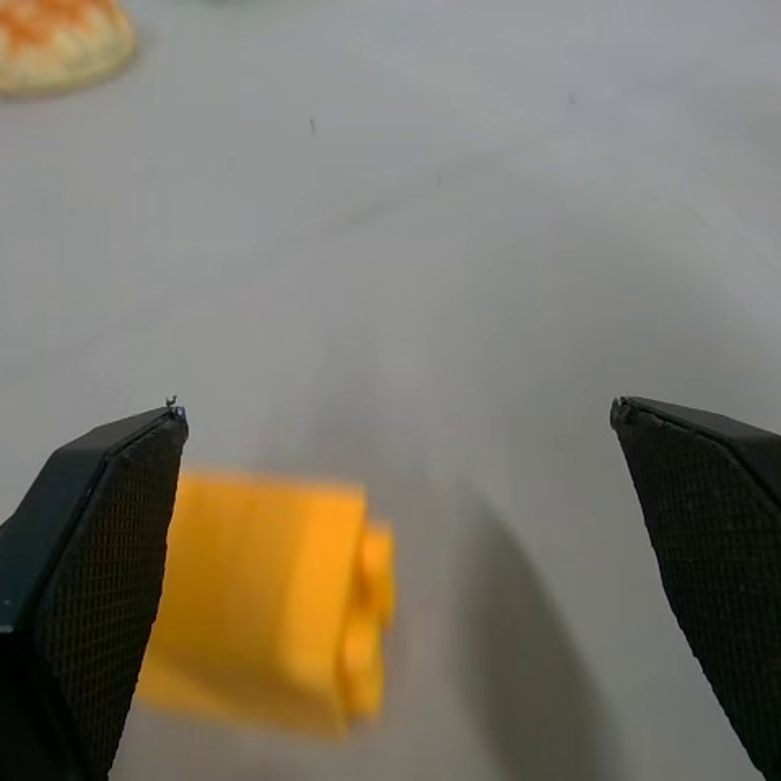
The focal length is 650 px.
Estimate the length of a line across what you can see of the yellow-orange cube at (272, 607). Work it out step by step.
Physical size ~ 4.4 cm
Opposite edges: (256, 722), (290, 480)
Size in pixels = sqrt((290 - 256)**2 + (722 - 480)**2) = 244 px
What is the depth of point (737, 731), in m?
0.072
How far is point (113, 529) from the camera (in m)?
0.071
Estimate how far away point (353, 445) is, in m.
0.170
